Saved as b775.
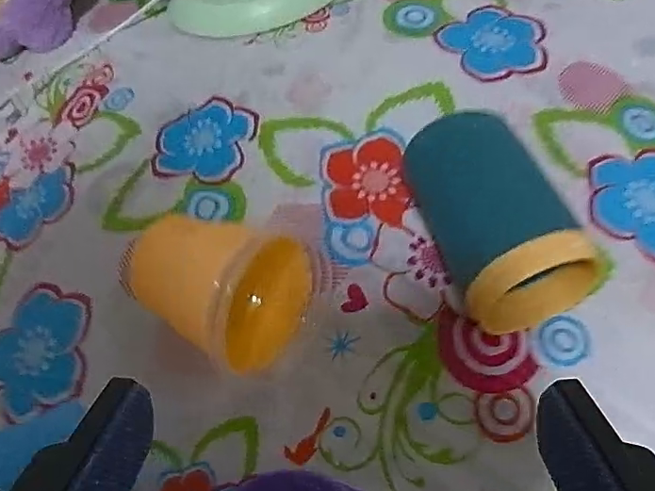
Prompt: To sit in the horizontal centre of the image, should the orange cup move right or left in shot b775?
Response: right

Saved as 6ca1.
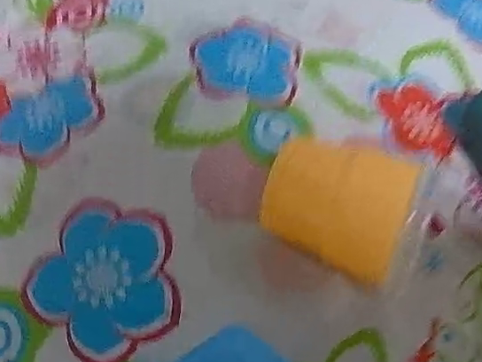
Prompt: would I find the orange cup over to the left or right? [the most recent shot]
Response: right

